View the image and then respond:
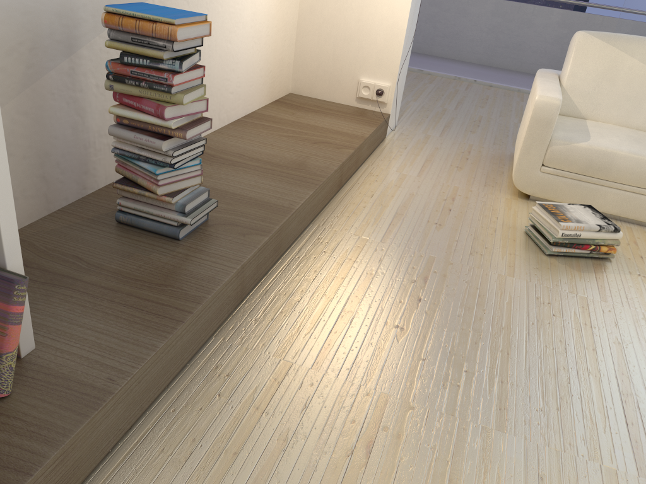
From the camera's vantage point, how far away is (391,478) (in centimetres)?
133

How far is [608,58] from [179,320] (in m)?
2.93

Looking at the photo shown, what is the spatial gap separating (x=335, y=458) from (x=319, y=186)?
1326mm

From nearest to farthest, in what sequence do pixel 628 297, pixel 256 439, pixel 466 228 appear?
pixel 256 439 < pixel 628 297 < pixel 466 228

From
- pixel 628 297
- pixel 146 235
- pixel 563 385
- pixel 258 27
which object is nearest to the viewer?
pixel 563 385

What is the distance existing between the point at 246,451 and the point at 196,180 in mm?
949

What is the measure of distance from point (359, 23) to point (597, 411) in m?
2.70

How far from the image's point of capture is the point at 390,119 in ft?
12.2

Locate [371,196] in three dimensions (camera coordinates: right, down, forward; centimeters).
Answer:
(25, -23, 283)

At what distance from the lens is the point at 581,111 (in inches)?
129

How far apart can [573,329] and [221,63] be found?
2.02 metres

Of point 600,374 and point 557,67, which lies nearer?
point 600,374

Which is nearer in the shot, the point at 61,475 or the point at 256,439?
the point at 61,475

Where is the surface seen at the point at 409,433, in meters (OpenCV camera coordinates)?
(0.23, 0.50, 1.46)

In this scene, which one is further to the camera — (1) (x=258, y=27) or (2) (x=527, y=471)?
(1) (x=258, y=27)

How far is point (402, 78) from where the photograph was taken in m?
3.75

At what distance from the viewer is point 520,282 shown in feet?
7.37

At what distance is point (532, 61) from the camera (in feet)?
21.7

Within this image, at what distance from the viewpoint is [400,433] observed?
1.46 m

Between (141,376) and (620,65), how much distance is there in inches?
123

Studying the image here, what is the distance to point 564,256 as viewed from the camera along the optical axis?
251 cm

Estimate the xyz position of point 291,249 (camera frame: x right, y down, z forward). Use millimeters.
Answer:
(-128, 32, 2242)

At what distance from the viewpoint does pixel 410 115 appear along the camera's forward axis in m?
4.37
